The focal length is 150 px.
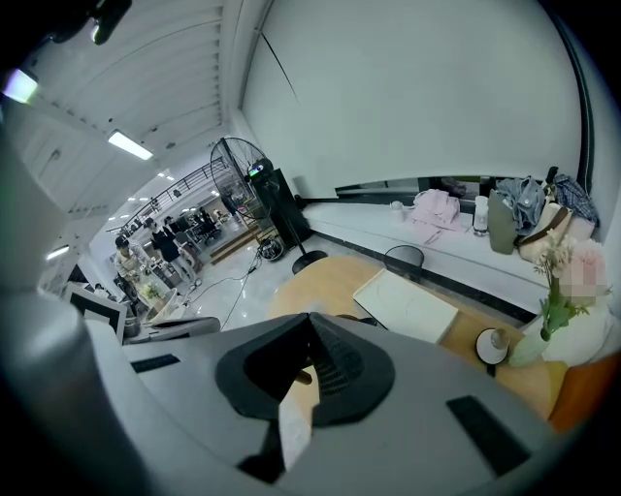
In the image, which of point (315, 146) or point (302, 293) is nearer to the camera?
point (302, 293)

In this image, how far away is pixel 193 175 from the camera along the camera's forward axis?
3.291 m

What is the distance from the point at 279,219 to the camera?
1763 millimetres

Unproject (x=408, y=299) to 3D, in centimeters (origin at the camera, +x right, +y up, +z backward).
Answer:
(21.7, -11.6, -28.7)

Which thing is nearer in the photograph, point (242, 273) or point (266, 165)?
point (266, 165)

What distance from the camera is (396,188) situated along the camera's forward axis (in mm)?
950

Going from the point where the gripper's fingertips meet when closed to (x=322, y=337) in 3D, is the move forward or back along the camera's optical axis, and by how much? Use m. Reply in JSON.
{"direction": "back", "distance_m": 0.020}

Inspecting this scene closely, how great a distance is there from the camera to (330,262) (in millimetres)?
680

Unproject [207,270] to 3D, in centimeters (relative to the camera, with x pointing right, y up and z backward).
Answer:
(-215.1, -45.3, -261.2)

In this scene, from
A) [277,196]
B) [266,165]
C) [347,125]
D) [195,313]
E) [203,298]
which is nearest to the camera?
[347,125]

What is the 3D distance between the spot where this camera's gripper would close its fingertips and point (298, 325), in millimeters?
18

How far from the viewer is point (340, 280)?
22.45 inches

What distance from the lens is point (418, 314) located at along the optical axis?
0.252 meters

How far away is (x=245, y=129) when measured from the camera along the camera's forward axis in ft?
6.529

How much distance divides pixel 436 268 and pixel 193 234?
198.32 inches

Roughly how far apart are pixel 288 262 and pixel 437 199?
4.912 feet

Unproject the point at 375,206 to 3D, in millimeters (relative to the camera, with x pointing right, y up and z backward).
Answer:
(520, 344, -1126)

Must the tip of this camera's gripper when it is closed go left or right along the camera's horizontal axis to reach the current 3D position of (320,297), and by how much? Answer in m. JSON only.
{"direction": "right", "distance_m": 0.038}

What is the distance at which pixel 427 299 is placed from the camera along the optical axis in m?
0.264

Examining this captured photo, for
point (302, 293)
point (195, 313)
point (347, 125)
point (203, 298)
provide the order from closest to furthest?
point (302, 293), point (347, 125), point (195, 313), point (203, 298)

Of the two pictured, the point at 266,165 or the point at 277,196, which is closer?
the point at 266,165

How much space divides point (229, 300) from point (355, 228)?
5.052 feet

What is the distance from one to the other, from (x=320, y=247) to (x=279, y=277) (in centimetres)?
59.1

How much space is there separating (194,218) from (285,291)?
450.9cm

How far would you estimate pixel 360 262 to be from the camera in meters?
0.603

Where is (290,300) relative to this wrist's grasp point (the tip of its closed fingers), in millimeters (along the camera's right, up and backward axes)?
(-84, -165, -483)

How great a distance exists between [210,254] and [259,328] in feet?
11.990
